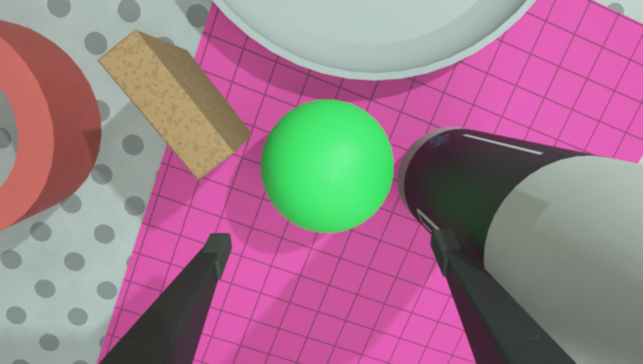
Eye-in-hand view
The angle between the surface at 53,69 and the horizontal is 90 degrees.
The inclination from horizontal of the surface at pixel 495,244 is 90 degrees.
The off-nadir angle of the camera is 12 degrees.
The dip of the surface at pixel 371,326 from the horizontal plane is 0 degrees.
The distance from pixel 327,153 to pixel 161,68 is 73 millimeters.
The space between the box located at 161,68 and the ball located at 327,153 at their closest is 9 millimeters.
